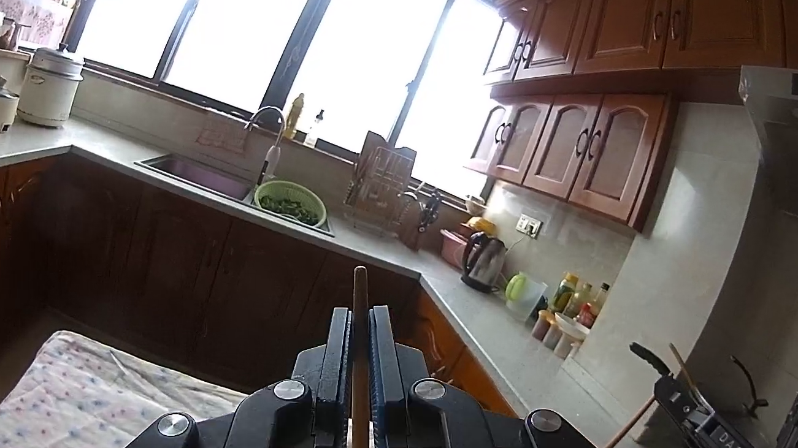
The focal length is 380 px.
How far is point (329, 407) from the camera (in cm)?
7.3
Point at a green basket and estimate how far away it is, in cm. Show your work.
Location: (287, 190)
Opposite edges: (257, 188), (326, 214)
Size in the image = sqrt((326 - 257)^2 + (214 - 188)^2) = 74 px
Real size: about 31.0 cm
Depth = focal length * real size / size in the image = 380 * 31.0 / 74 = 159.2 cm
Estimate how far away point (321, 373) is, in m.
0.086
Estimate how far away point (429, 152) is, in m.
2.088
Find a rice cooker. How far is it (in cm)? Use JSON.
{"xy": [52, 79], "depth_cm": 104.4}
